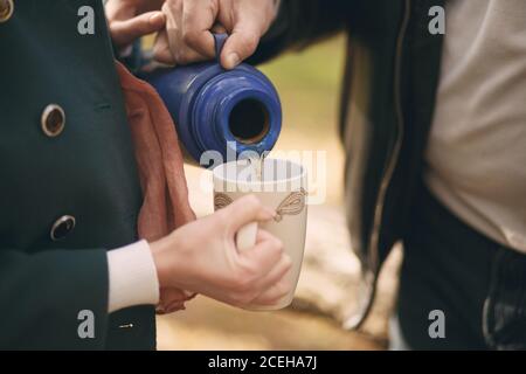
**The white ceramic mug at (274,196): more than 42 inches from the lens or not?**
Nope.

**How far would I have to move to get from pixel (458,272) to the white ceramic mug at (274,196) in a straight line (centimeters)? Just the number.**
35.4

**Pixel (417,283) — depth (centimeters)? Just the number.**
118.0

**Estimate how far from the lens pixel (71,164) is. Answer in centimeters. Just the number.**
77.1

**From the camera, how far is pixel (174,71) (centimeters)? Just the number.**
91.0

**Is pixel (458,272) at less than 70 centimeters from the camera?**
Nope.

